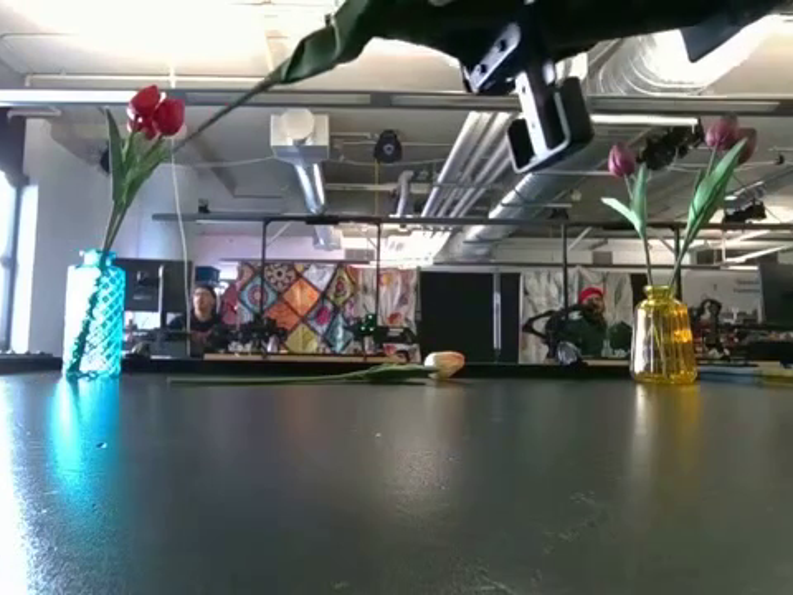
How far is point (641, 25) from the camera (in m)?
0.302
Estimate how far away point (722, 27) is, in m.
0.303
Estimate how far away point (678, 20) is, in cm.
30.8
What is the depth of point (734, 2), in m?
0.297
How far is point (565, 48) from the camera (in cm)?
32.2
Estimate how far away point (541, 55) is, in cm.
27.8
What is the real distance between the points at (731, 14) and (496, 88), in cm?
13.0
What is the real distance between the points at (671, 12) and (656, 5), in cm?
1.5
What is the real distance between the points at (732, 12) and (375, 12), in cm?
20.0
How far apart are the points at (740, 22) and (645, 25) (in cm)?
5.0
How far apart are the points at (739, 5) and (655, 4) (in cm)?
5.1
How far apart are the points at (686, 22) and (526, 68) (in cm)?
11.2
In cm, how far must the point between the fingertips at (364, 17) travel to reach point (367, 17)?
0.7
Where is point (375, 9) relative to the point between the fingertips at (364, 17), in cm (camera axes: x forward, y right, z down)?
-0.3, 0.6, -0.3
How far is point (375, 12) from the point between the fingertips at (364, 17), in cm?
0.9
